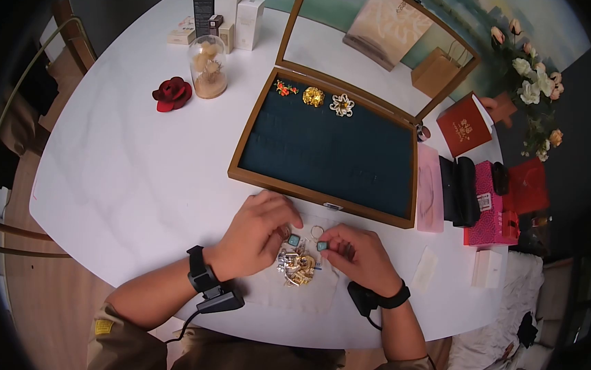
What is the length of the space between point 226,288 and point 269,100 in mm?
321

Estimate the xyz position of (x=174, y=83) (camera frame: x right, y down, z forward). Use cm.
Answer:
(-23.5, -19.7, 32.7)

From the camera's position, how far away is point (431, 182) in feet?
1.343

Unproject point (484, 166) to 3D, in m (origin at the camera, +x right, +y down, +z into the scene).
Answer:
(0.494, -0.057, 0.390)

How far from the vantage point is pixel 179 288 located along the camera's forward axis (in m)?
0.220

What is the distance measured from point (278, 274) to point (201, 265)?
0.123 m

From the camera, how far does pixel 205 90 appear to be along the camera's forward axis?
0.356 m

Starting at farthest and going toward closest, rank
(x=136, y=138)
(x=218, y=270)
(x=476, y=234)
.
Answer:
1. (x=476, y=234)
2. (x=136, y=138)
3. (x=218, y=270)

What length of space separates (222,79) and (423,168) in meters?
0.469

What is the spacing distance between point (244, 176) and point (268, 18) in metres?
0.433

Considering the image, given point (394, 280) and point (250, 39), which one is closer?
point (394, 280)

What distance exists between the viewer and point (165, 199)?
30.5 cm

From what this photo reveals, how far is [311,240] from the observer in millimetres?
342

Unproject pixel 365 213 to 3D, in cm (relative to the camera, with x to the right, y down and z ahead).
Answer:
(12.1, 4.8, 35.1)

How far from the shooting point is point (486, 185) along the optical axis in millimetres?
376

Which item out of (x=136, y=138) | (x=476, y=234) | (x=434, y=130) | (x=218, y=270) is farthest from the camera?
(x=434, y=130)

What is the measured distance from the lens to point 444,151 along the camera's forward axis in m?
0.483

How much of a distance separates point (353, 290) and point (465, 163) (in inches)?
16.49

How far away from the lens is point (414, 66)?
530 millimetres

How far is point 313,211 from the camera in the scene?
35.4 cm

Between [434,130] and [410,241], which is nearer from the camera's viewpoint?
[410,241]

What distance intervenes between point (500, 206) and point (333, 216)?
468 mm

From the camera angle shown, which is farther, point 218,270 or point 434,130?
point 434,130
